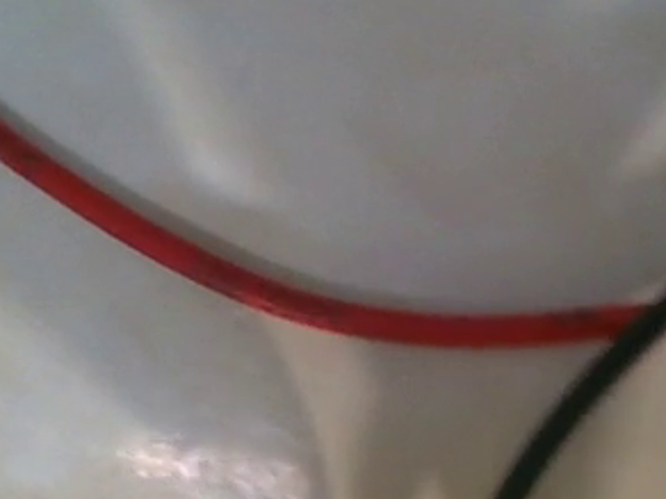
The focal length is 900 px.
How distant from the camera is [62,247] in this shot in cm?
9.7

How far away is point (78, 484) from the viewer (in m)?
0.10

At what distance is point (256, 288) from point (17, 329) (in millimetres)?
28

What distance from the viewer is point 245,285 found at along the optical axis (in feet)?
0.30

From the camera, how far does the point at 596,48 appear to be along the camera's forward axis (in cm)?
7.8

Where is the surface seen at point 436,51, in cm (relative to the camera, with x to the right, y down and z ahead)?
(1.0, -1.8, 8.2)

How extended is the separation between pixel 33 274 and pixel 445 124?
4.6cm

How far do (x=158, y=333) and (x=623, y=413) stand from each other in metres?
0.05

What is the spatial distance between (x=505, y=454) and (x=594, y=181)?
2.8 cm

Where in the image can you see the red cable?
[384,324]

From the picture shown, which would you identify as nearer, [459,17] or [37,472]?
[459,17]

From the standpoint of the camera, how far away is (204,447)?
0.10 m

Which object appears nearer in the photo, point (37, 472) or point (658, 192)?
point (658, 192)

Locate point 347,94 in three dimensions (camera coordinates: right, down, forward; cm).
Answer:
(0.2, -1.4, 8.5)

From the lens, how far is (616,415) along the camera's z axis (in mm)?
83

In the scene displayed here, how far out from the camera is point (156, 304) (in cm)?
9.5

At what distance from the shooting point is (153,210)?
9.3 centimetres
